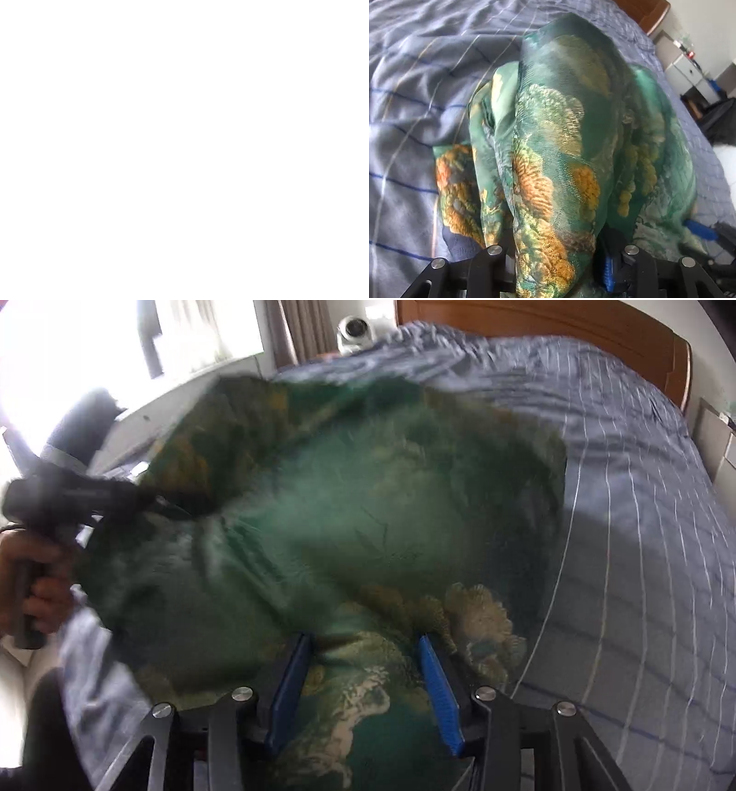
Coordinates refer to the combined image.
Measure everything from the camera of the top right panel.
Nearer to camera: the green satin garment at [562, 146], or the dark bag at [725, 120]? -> the green satin garment
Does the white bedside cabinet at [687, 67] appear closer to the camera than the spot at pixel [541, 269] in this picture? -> no
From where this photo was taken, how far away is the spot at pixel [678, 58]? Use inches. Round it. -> about 53 in
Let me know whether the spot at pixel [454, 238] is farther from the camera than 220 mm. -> no
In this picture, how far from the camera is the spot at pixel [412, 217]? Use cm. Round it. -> about 11 cm
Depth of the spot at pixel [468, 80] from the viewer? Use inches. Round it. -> about 8 in
